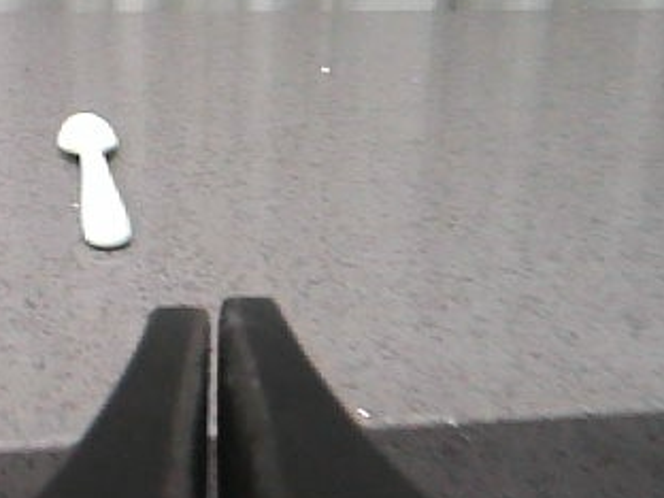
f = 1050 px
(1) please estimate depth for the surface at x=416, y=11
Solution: 96.9cm
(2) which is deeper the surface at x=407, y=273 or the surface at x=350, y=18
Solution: the surface at x=350, y=18
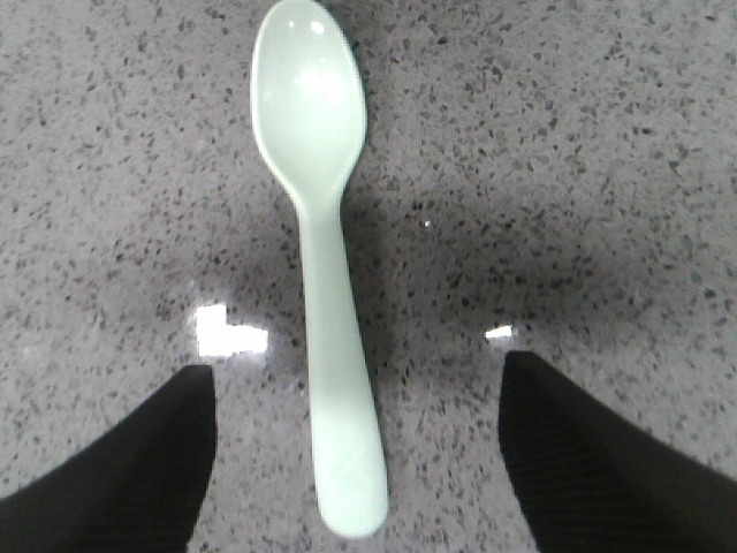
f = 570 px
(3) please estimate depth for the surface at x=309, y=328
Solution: 16.7cm
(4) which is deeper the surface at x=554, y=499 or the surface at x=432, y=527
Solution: the surface at x=432, y=527
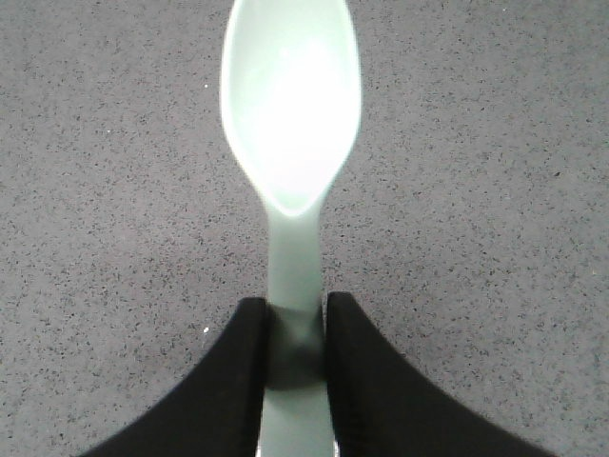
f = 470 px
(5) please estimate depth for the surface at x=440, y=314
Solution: 38.0cm
